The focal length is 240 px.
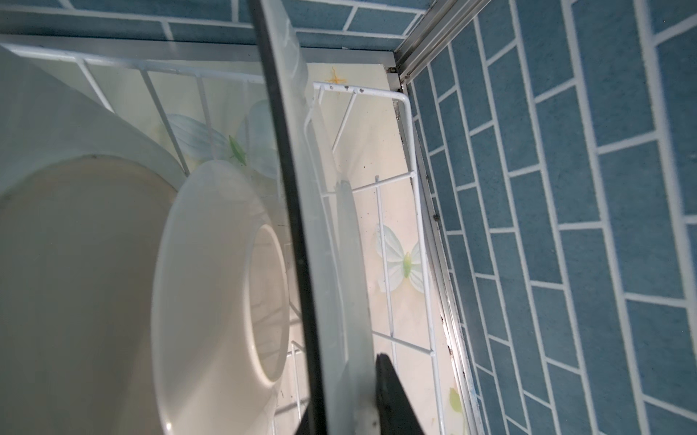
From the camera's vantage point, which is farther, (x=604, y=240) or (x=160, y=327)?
(x=604, y=240)

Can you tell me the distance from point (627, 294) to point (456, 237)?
195mm

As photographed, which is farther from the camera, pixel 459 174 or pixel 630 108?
pixel 459 174

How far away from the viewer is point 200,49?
0.857 ft

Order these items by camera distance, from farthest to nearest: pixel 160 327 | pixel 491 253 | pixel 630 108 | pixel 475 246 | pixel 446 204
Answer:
1. pixel 446 204
2. pixel 475 246
3. pixel 491 253
4. pixel 630 108
5. pixel 160 327

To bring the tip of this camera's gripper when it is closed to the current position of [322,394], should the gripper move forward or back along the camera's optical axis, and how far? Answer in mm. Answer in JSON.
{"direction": "back", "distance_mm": 40}

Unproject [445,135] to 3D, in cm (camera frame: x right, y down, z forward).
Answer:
(13.7, -13.0, 36.7)

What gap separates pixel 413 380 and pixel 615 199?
0.938 feet

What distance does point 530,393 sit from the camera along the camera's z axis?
33.4 cm

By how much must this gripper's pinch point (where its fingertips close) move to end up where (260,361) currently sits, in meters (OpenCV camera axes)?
(-0.051, 0.019, 0.042)

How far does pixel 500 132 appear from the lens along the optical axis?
294mm

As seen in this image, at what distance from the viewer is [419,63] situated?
36.5 centimetres

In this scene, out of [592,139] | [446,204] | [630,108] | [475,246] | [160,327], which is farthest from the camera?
[446,204]

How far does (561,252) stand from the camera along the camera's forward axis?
0.263 metres

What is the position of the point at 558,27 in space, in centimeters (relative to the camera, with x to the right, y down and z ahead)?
(18.8, -17.4, 22.7)

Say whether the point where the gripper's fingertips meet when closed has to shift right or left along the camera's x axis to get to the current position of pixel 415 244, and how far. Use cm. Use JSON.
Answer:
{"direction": "right", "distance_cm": 8.6}

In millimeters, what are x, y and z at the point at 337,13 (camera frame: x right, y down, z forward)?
(-19, -226, 277)

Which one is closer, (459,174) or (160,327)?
(160,327)

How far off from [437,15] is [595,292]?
0.340m

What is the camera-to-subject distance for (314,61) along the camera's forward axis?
0.309 metres

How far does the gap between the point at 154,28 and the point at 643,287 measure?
0.499 metres

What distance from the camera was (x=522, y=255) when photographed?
0.302 meters

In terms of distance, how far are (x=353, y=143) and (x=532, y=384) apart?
381 mm

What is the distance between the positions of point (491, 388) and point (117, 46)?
622mm

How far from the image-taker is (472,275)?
0.379 m

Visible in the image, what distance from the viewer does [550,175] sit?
0.257 meters

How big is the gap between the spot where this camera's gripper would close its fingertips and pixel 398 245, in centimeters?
24.6
